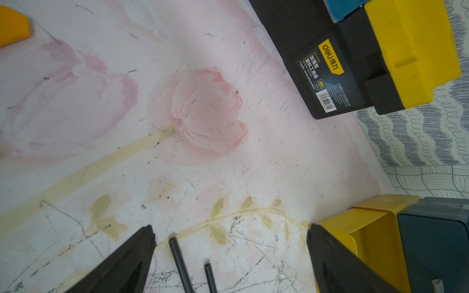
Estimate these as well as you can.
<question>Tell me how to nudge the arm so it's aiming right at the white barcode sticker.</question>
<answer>Shift 16.5 centimetres to the right and 2.6 centimetres up.</answer>
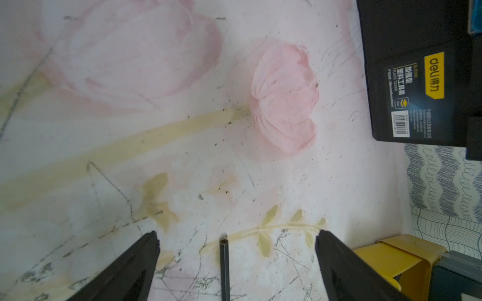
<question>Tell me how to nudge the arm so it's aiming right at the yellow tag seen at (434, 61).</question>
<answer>Shift 24.4 centimetres to the right and 8.2 centimetres up.</answer>
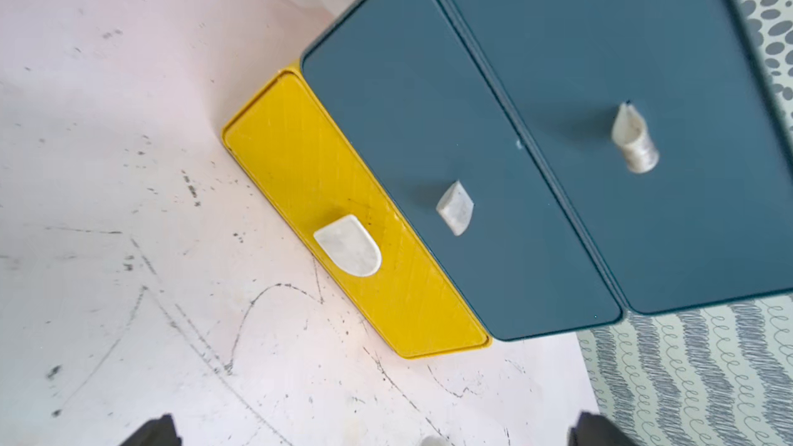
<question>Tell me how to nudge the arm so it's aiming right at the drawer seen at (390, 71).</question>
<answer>Shift 0.6 centimetres to the right and 5.4 centimetres up.</answer>
